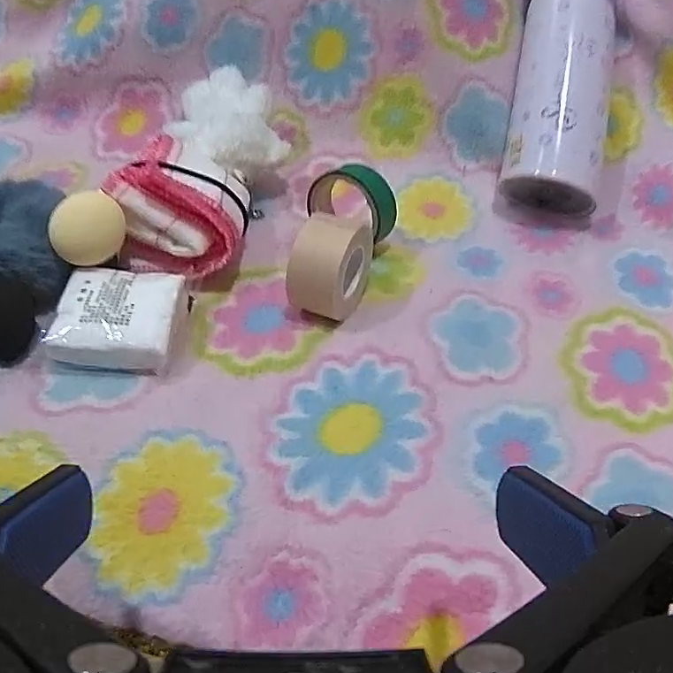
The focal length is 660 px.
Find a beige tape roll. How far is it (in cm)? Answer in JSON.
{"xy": [329, 264], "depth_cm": 29.5}
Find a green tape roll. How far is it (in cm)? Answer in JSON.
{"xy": [369, 180], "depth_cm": 34.0}
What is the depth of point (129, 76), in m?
0.454
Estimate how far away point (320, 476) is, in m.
0.246
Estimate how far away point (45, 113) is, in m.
0.464
